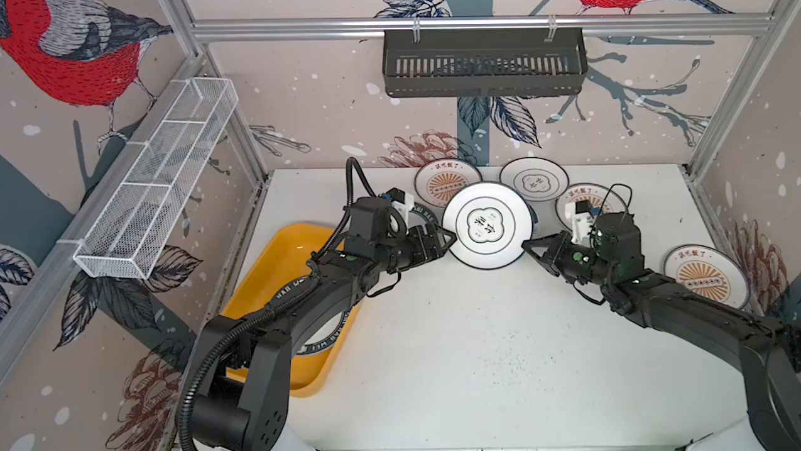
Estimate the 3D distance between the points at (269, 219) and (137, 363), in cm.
43.1
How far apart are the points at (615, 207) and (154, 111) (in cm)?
101.7
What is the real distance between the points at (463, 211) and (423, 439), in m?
0.421
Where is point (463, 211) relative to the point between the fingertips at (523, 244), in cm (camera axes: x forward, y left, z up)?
3.2, 11.2, 6.3
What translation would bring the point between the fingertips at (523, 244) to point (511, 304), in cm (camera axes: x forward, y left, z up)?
10.5, 1.0, -13.7
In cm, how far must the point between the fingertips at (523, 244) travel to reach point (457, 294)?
19.9
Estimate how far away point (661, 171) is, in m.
1.219
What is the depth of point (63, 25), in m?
0.671
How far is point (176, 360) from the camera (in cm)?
91.1
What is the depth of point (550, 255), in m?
0.773
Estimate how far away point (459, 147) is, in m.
1.222
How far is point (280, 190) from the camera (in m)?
1.191
